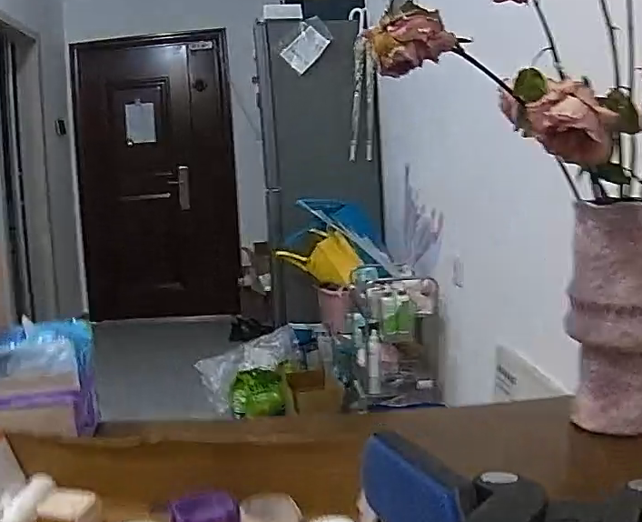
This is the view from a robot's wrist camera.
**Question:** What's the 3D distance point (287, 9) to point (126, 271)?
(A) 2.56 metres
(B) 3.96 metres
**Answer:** (A)

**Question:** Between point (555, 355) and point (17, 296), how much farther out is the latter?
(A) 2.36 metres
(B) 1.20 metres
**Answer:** (A)

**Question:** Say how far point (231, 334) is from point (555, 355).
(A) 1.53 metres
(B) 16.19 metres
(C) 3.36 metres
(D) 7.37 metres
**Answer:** (C)

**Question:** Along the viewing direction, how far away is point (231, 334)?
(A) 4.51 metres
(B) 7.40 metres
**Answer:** (A)

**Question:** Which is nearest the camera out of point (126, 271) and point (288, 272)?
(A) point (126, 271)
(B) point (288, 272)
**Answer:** (B)

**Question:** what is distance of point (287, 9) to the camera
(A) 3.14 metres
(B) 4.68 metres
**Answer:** (A)

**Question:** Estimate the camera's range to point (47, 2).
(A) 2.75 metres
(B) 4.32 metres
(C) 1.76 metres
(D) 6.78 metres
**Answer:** (B)

